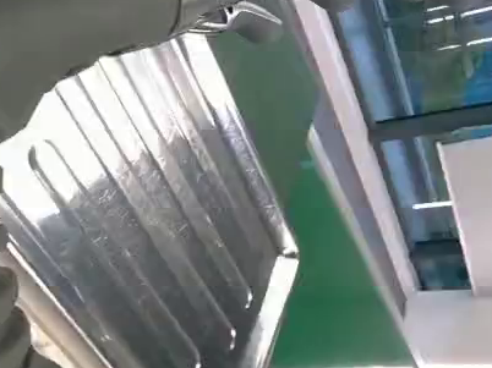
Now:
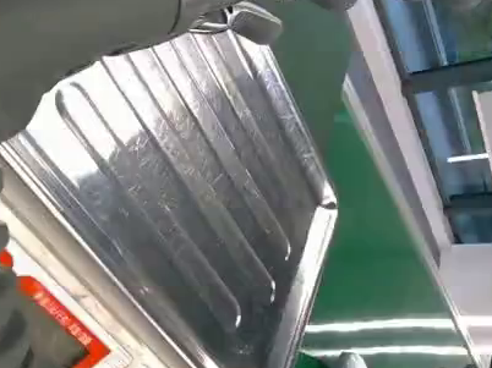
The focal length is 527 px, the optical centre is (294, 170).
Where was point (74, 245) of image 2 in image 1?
[38, 294]
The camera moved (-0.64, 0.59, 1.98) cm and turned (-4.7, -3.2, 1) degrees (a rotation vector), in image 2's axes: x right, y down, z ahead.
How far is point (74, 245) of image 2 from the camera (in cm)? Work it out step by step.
In image 1: (38, 294)
Lens distortion: small
Corrected for the turn = (38, 294) rotated by (4.7, 3.2, -1) degrees = (79, 251)
Disparity in y = 251 − 245 = 6 px, too small to triangulate
Estimated depth ≈ 23.3 cm
